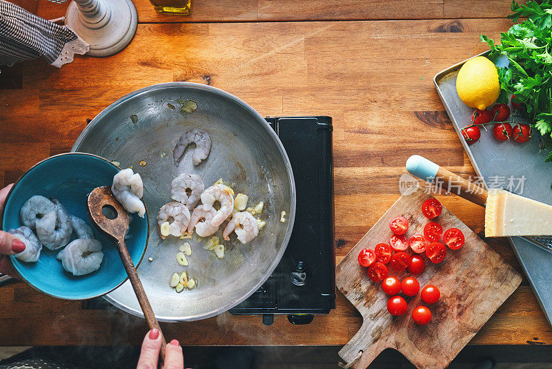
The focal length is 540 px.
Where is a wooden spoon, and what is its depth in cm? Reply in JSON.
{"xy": [119, 235], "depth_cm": 62.9}
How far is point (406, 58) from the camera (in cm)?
82.8
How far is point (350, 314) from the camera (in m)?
0.800
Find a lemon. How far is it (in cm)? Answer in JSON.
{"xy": [478, 83], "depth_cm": 76.6}
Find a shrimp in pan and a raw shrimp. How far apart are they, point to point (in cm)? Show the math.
Shrimp in pan: pixel (221, 198), depth ≈ 71.8 cm
Raw shrimp: pixel (54, 227), depth ≈ 63.9 cm
Offset in the image plane ≈ 19.3 cm
Depth offset = 71.8 − 63.9 = 7.9 cm
Distance = √(offset in the image plane² + depth offset²) = √(19.3² + 7.9²) = 20.9 cm
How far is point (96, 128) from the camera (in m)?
0.709
